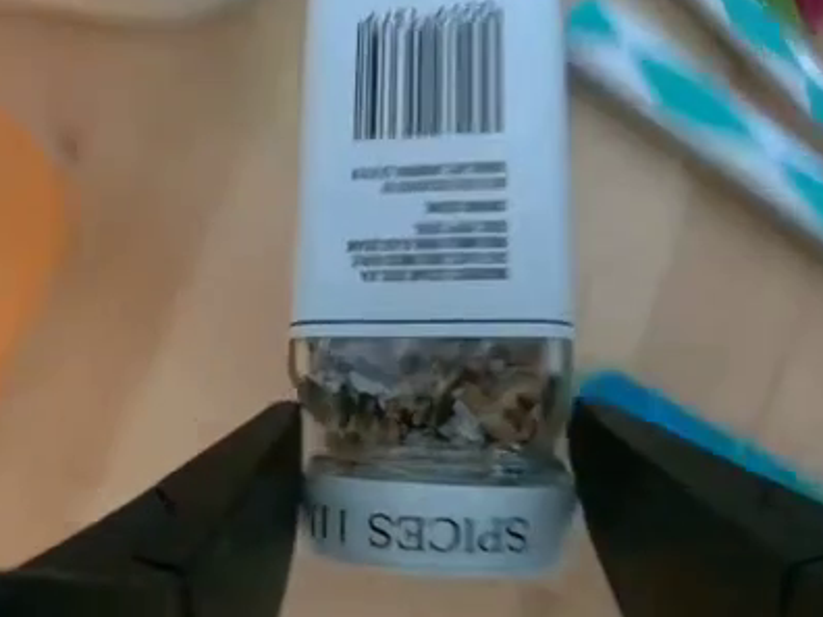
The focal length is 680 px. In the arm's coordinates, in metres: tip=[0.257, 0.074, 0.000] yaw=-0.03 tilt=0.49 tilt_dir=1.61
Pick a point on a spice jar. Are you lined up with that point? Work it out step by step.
Spice jar: pixel (431, 235)
Spot straight below the gripper: (431, 420)
Offset right in the image ≈ -0.001 m
Offset up in the image ≈ 0.026 m
Image right, in the arm's axes = (cos(yaw), sin(yaw)) = (cos(-0.03), sin(-0.03)) = (1.000, -0.030)
Image up, in the arm's axes = (-sin(yaw), cos(yaw)) = (0.030, 1.000)
Move = offset right · image right + offset up · image up = -0.001 · (1.000, -0.030) + 0.026 · (0.030, 1.000) = (0.000, 0.026) m
Target = tip + move = (0.257, 0.074) + (0.000, 0.026) = (0.257, 0.100) m
Length of the move = √(0.000² + 0.026²) = 0.026 m
Lined up (within 0.02 m)? 0.026 ≥ 0.02, so no
